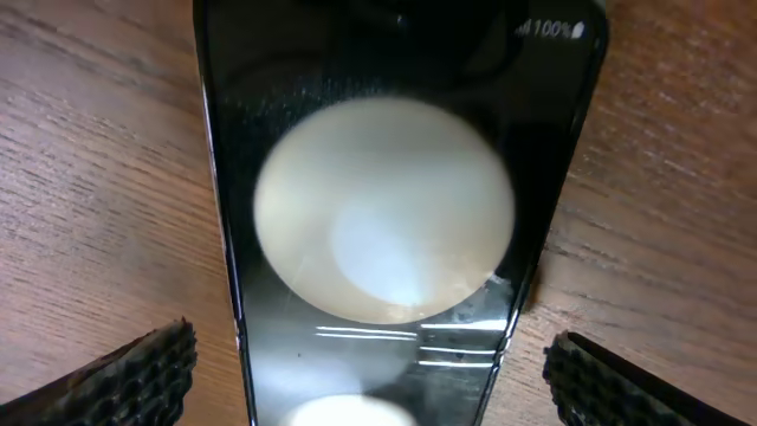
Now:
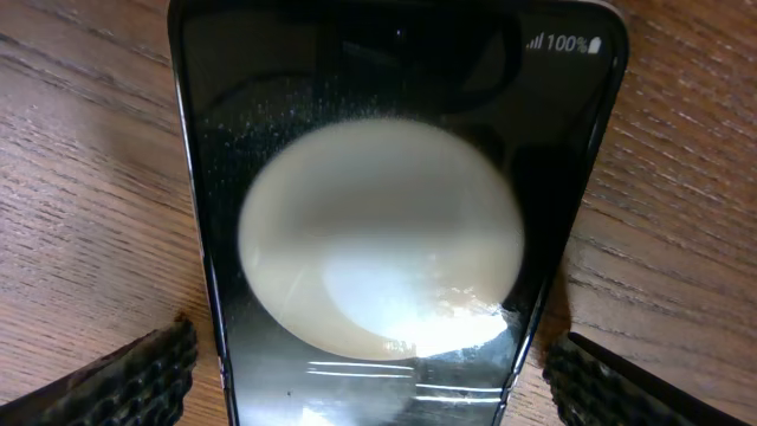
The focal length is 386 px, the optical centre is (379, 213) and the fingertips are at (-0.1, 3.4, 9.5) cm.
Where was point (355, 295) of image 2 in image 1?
[360, 262]
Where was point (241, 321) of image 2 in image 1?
[255, 285]
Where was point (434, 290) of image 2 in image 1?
[431, 257]
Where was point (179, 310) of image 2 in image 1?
[197, 280]
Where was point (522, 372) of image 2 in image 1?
[514, 337]
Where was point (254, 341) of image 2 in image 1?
[267, 305]
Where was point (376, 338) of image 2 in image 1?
[379, 302]
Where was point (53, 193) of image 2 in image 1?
[85, 168]
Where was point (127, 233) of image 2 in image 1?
[152, 206]
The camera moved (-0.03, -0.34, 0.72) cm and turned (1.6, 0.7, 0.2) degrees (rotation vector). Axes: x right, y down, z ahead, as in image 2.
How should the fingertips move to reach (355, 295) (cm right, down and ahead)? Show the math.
In image 1: (360, 262)
Lens distortion: small
Without the rotation = (360, 262) rotated by (-1.6, -0.7, -0.2) degrees = (355, 273)
Shift in y = 273 − 295 = -22 px
Pixels from centre = 273 − 213 = 60 px
Depth = (focal length × move down − pixels from centre × move ahead) ÷ shift = (386 × (-0.34) − 60 × 0.72) ÷ (-22) = (-131.24 − 43.2) ÷ (-22) = -174.44 ÷ (-22) = 7.9 cm
Right of the camera = (x − centre x) × depth ÷ focal length = (355 − 379) × 7.9 ÷ 386 = -0.5 cm
Down from the camera = (y − centre y) × depth ÷ focal length = (295 − 213) × 7.9 ÷ 386 = 1.7 cm
From the fingertips = (right, down, depth) − fingertips = (-0.5, 1.7, 7.9) − (-0.1, 3.4, 9.5) = (-0.4, -1.7, -1.6) cm
Between the fingers? no
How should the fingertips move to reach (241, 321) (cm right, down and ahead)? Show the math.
In image 1: (255, 285)
Lens distortion: small
Without the rotation = (255, 285) rotated by (-1.6, -0.7, -0.2) degrees = (249, 297)
Shift in y = 297 − 321 = -24 px
Pixels from centre = 297 − 213 = 84 px
Depth = (focal length × move down − pixels from centre × move ahead) ÷ shift = (386 × (-0.34) − 84 × 0.72) ÷ (-24) = (-131.24 − 60.48) ÷ (-24) = -191.72 ÷ (-24) = 8.0 cm
Right of the camera = (x − centre x) × depth ÷ focal length = (241 − 379) × 8.0 ÷ 386 = -2.9 cm
Down from the camera = (y − centre y) × depth ÷ focal length = (321 − 213) × 8.0 ÷ 386 = 2.2 cm
From the fingertips = (right, down, depth) − fingertips = (-2.9, 2.2, 8.0) − (-0.1, 3.4, 9.5) = (-2.8, -1.2, -1.5) cm
Between the fingers? maybe
